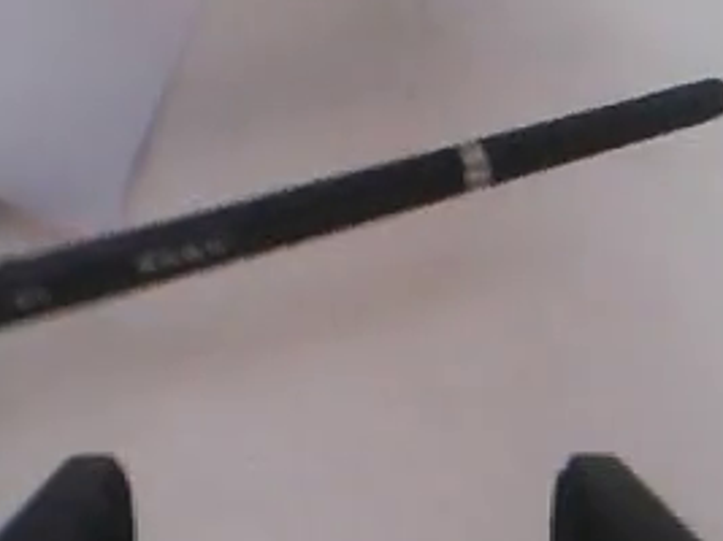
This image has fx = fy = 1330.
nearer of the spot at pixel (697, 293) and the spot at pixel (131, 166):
the spot at pixel (131, 166)
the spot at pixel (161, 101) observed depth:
24.8 centimeters
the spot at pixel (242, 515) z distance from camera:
25.0 centimeters
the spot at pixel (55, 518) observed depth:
10.2 centimeters
